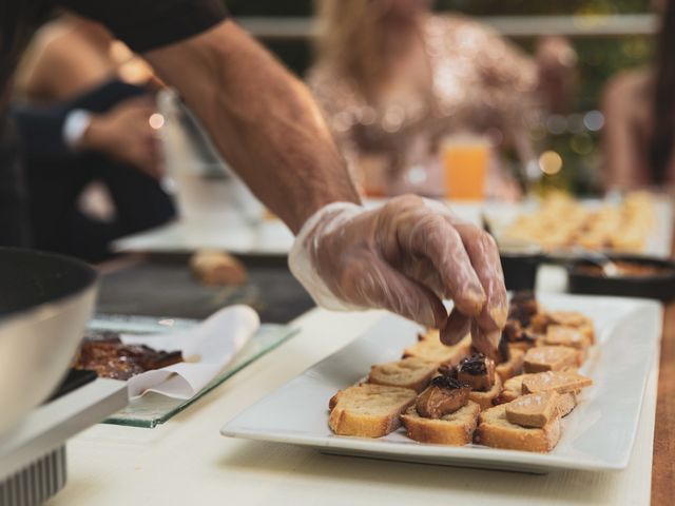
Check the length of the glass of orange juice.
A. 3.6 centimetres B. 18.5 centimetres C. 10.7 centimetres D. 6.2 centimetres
C
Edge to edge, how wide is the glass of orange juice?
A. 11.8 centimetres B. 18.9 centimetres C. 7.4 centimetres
C
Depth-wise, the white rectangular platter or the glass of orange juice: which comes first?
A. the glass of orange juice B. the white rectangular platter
B
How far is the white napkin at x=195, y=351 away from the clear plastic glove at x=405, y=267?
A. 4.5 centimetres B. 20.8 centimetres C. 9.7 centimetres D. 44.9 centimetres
B
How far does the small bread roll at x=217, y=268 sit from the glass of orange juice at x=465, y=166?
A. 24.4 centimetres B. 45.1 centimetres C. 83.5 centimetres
C
